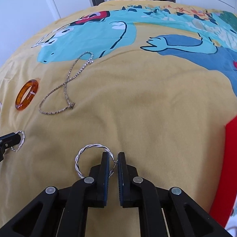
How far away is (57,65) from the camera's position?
0.749 ft

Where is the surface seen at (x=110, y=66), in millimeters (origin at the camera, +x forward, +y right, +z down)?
(195, -12, -87)

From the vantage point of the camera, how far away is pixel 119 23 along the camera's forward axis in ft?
1.044

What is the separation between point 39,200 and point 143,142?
10.9 centimetres

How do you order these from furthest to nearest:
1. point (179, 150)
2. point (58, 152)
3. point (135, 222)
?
point (58, 152) > point (179, 150) > point (135, 222)

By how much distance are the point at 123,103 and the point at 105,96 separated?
0.090 ft

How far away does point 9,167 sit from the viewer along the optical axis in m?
0.135

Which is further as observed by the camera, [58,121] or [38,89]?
[38,89]

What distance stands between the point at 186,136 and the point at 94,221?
13.2 centimetres

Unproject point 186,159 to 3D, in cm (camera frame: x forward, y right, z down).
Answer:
(10.9, 7.0, 4.1)

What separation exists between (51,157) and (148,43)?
261 millimetres

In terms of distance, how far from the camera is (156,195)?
2.31 inches

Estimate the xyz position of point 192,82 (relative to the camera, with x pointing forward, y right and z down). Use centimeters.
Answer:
(15.1, 10.6, -5.2)

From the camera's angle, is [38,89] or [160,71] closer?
[160,71]

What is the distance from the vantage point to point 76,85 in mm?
186

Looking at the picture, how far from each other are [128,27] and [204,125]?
0.318 meters

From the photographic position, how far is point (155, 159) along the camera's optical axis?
0.117 metres

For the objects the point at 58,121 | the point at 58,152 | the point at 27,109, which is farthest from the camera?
the point at 27,109

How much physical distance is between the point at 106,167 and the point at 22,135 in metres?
0.167

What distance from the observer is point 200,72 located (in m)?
0.157

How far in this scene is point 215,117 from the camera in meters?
0.122

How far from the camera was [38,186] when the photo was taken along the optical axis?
117mm
